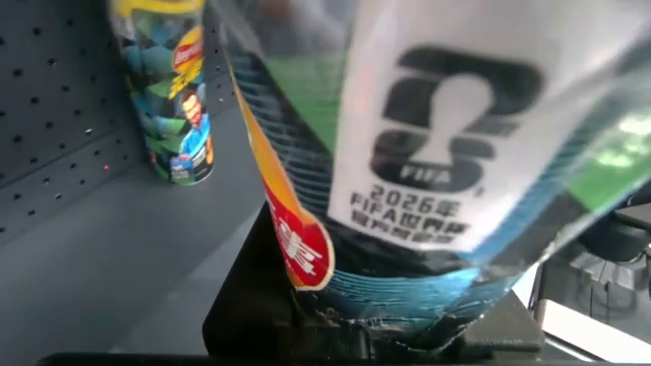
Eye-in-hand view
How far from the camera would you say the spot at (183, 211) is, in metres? 0.351 metres.
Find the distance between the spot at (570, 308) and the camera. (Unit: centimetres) 44.4 centimetres.
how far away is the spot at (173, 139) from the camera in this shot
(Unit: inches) 12.2 inches.
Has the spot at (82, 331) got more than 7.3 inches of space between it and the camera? Yep.
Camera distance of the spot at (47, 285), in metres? 0.279 metres.
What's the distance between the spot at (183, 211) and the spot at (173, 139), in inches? 3.2 inches.
